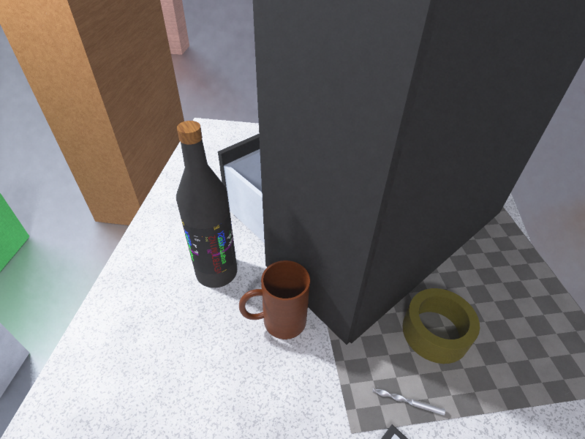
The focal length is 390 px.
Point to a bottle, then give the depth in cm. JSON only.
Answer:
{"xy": [205, 212], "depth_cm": 55.7}

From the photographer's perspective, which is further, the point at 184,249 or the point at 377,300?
the point at 184,249

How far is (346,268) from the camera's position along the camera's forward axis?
508mm

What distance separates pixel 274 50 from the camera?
1.367 feet

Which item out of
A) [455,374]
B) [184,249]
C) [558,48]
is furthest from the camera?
[184,249]

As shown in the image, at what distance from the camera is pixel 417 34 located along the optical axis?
0.284 metres

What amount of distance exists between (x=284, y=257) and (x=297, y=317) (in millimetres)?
105

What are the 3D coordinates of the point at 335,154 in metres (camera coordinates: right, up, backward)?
(0.046, 0.070, -0.419)

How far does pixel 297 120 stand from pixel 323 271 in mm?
224

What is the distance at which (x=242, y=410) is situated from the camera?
54.1 cm

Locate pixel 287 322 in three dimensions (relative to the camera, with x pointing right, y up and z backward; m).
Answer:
(-0.007, -0.154, -0.582)

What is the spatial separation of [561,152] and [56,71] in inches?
103.00

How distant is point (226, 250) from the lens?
635 mm

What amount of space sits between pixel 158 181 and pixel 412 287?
597mm

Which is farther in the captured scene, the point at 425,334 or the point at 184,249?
the point at 184,249

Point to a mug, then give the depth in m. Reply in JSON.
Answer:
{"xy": [279, 310], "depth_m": 0.560}

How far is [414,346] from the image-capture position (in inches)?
23.63

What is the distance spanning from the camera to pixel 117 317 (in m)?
0.639

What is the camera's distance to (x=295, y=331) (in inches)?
24.00
